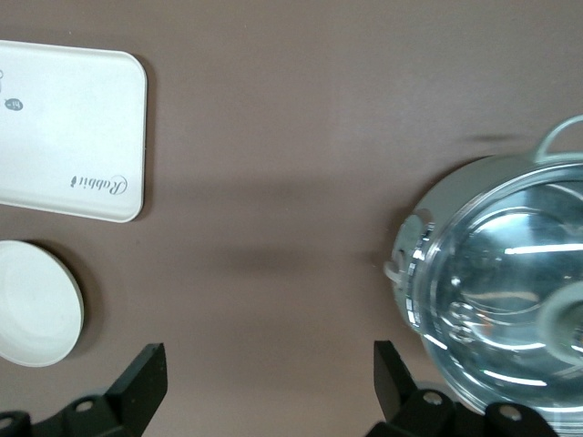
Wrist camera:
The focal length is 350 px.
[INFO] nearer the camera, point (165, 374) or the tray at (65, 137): point (165, 374)
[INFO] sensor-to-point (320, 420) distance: 49.3 centimeters
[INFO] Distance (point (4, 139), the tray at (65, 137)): 9.9 centimeters
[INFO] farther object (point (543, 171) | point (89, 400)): point (543, 171)
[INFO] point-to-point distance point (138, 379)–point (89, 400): 1.8 centimeters
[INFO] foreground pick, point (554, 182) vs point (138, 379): point (138, 379)
